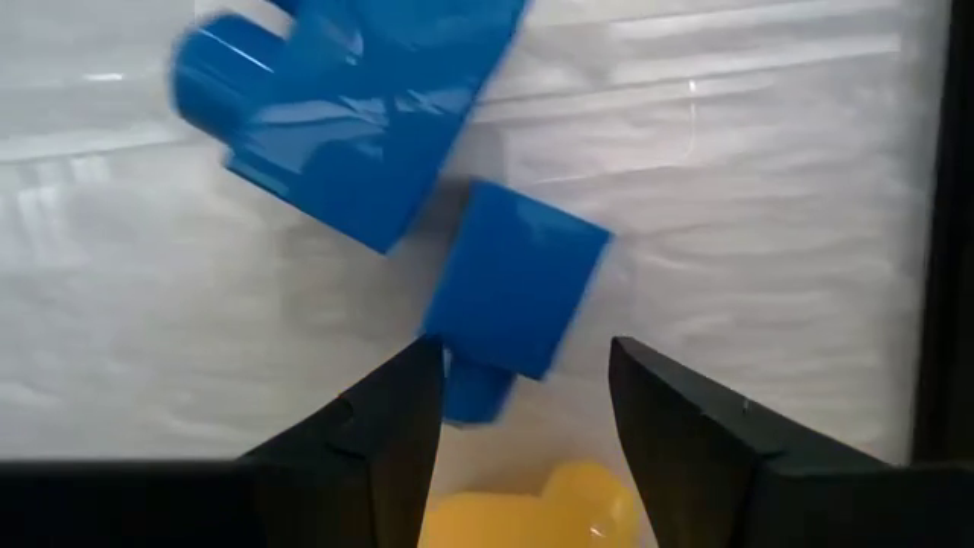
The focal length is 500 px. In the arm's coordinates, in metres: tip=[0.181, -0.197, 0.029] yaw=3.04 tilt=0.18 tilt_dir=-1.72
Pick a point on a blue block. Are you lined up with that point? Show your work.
Blue block: pixel (525, 251)
Going straight down, the gripper lands at: (533, 352)
Error right in the image ≈ -0.001 m
Error up in the image ≈ 0.023 m
Image right, in the arm's axes = (cos(yaw), sin(yaw)) = (cos(3.04), sin(3.04)) = (-0.995, 0.101)
Image up, in the arm's axes = (-sin(yaw), cos(yaw)) = (-0.101, -0.995)
Move = error right · image right + error up · image up = -0.001 · (-0.995, 0.101) + 0.023 · (-0.101, -0.995) = (-0.001, -0.023) m
Goal = tip + move = (0.181, -0.197) + (-0.001, -0.023) = (0.180, -0.220) m
Length of the move = √((-0.001)² + (-0.023)²) = 0.023 m
Lined up (within 0.02 m)? 0.023 ≥ 0.02, so no
